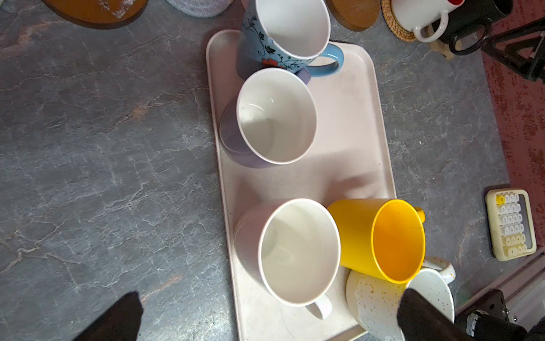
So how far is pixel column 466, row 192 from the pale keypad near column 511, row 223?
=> I'd say 11.1 centimetres.
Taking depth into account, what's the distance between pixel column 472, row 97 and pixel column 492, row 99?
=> ~15.0 centimetres
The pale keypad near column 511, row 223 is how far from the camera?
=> Around 52.5 centimetres.
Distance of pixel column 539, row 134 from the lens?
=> 58.1 centimetres.
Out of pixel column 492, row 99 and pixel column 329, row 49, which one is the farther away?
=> Pixel column 492, row 99, I'd say.
